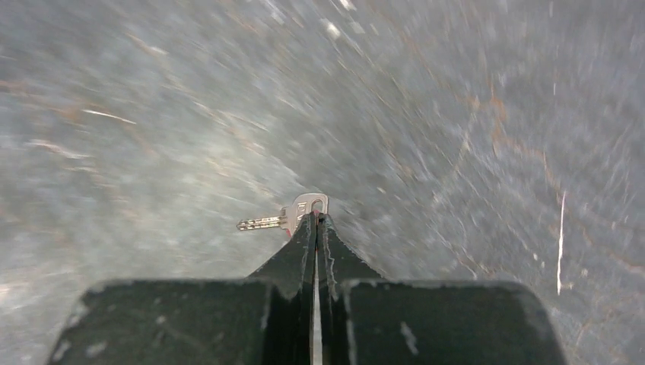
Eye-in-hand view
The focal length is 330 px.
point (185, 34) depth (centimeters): 23.9
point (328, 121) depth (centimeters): 23.2
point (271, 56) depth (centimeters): 23.7
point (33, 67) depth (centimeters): 23.5
